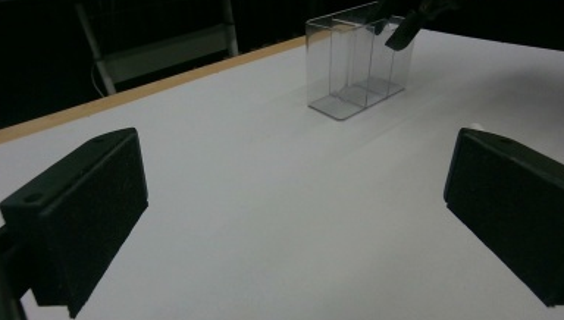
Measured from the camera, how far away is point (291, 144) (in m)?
0.342

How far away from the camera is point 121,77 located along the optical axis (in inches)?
67.27

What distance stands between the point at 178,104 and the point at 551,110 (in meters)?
0.449

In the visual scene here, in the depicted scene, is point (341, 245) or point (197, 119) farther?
point (197, 119)

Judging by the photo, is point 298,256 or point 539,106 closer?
point 298,256

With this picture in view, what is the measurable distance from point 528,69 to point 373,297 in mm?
429

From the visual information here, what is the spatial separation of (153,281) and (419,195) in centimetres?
21.5

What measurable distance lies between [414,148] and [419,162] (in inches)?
0.86

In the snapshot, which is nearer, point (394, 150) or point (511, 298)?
point (511, 298)

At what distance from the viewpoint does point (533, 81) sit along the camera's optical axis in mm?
415

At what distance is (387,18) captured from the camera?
0.351 meters

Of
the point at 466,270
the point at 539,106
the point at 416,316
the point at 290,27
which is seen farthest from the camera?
the point at 290,27

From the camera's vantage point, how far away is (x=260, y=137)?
359 mm

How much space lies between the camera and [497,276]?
204 mm

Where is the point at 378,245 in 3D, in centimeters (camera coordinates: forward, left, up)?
(23.0, -6.8, -6.1)

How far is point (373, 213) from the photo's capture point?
0.255 meters

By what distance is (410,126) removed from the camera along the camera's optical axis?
0.353 metres

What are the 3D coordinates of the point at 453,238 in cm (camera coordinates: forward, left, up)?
(23.0, -12.1, -5.6)

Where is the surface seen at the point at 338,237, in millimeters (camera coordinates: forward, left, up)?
(238, -42, -57)

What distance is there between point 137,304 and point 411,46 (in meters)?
0.391

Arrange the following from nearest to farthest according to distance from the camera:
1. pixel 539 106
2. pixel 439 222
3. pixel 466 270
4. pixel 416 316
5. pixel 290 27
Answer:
pixel 416 316 → pixel 466 270 → pixel 439 222 → pixel 539 106 → pixel 290 27

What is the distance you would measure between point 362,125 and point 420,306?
0.211 m

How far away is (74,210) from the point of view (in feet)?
0.202
